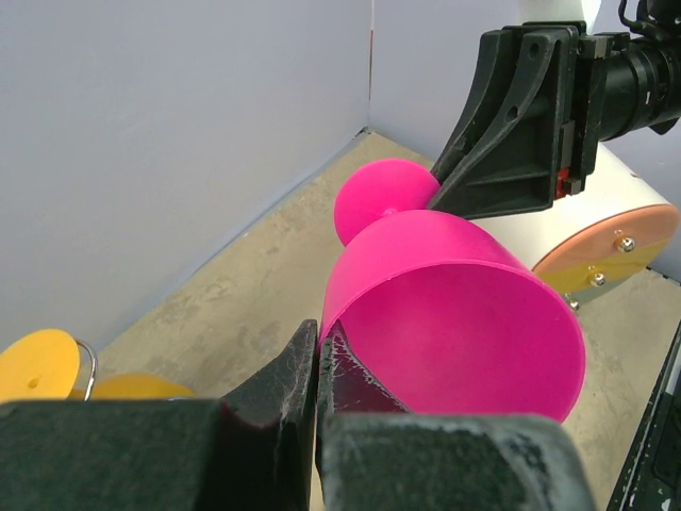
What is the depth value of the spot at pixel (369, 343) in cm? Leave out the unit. 18.5
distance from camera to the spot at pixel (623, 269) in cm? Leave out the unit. 57.8
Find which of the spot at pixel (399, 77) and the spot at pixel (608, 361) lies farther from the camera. spot at pixel (399, 77)
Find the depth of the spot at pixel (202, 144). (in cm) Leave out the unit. 64.6
